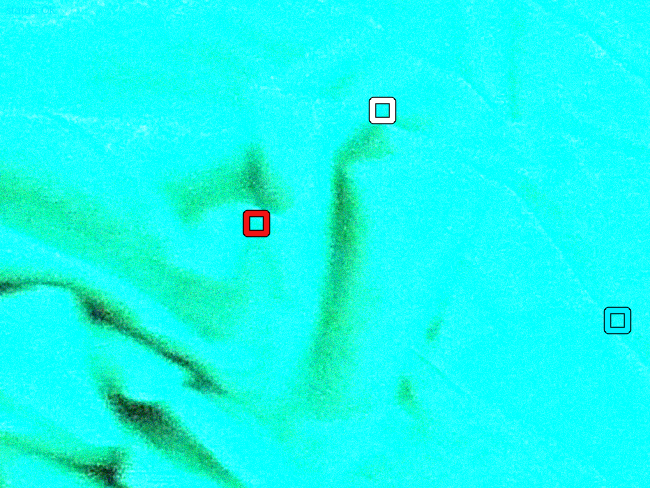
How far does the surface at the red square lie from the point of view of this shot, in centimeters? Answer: 17.6
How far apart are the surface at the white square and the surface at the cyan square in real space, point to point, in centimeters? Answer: 9.5
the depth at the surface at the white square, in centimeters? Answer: 22.3
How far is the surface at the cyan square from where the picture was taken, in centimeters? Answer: 20.7
